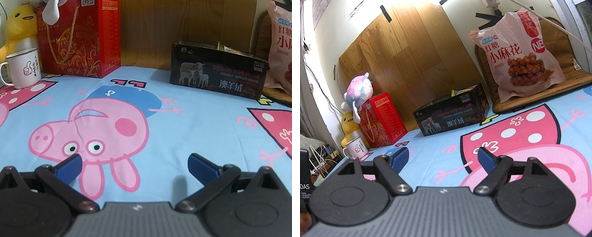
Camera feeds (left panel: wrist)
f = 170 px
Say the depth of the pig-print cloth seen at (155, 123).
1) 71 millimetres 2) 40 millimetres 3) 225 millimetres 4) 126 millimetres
3
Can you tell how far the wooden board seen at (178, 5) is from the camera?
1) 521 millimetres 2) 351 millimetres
2
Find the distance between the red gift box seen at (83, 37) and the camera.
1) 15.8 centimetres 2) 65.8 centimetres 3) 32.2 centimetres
3
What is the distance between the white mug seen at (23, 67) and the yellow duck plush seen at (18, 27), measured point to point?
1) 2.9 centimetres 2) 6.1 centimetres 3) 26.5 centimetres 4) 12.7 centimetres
4
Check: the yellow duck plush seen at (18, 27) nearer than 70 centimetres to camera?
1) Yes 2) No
1
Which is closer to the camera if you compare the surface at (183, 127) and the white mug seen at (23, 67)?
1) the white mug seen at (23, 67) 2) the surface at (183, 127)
2
